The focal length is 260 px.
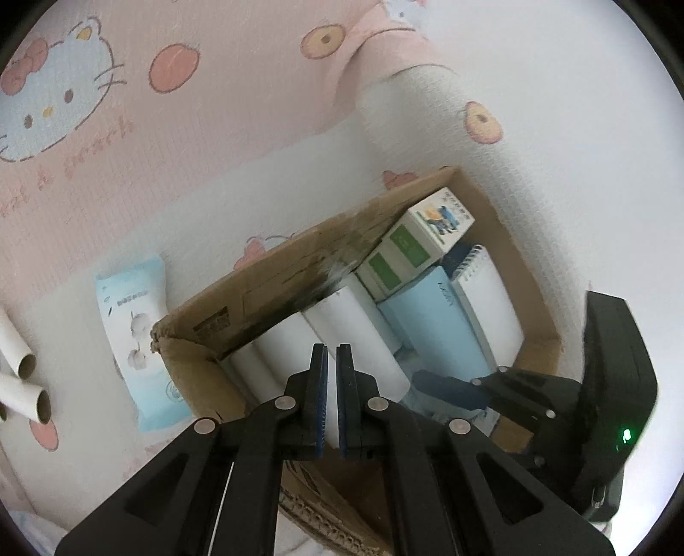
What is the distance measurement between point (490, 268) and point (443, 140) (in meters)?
0.160

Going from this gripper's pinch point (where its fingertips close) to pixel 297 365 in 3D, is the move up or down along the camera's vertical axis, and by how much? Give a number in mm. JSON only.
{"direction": "down", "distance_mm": 23}

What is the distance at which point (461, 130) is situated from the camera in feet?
0.791

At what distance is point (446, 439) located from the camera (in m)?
0.070

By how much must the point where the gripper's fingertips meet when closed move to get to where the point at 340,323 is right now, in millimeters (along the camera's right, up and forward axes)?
(2, 6, 63)

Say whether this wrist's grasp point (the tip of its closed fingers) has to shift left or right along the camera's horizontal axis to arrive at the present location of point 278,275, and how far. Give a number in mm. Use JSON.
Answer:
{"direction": "left", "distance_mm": 32}

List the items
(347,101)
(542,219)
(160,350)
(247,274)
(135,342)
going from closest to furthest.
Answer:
(160,350) → (247,274) → (135,342) → (542,219) → (347,101)

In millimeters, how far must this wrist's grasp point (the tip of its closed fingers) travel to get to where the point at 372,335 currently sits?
76

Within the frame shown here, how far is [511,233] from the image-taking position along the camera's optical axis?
239 mm

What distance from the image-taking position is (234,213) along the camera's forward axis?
32.0cm

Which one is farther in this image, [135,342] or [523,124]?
[523,124]

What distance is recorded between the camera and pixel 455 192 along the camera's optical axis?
9.90 inches

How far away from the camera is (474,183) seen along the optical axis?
0.783 ft

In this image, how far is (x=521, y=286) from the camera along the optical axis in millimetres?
248

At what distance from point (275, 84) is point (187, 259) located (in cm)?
27.4

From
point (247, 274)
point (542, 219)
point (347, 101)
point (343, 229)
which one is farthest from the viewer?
point (347, 101)

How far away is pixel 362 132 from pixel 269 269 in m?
0.313

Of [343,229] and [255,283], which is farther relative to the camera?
[343,229]

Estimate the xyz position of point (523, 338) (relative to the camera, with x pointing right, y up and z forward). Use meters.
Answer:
(0.231, -0.068, 0.262)

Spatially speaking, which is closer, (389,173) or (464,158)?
(464,158)

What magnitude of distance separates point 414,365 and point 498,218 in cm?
18.0

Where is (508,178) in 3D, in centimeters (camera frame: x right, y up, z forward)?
(19.1, 11.9, 23.2)

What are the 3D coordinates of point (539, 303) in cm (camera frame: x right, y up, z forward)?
(23.5, -2.3, 24.0)

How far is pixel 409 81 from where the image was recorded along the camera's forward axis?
0.808 ft

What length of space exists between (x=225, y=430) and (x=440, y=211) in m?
0.236

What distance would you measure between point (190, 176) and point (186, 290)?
0.527 ft

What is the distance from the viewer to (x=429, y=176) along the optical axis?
205 millimetres
